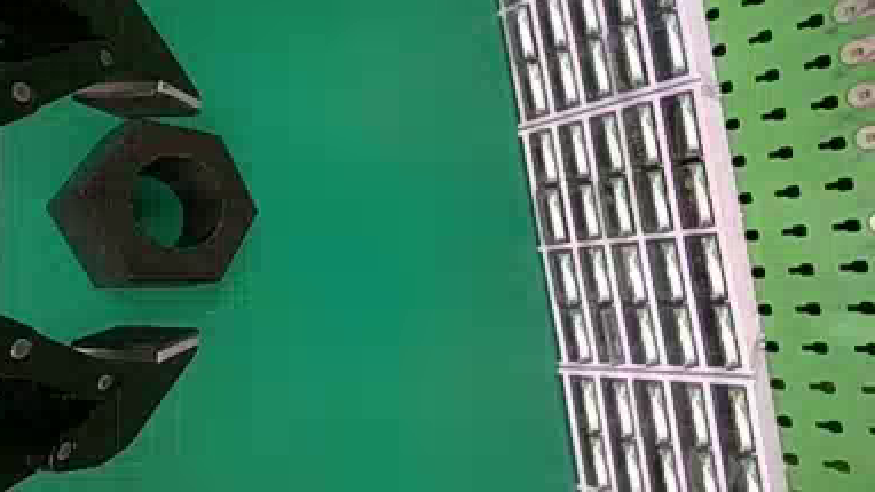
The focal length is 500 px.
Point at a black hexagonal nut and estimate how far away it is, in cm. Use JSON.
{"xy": [179, 154], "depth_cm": 26.1}
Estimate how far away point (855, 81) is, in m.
0.564
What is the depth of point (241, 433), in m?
0.318
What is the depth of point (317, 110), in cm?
40.7
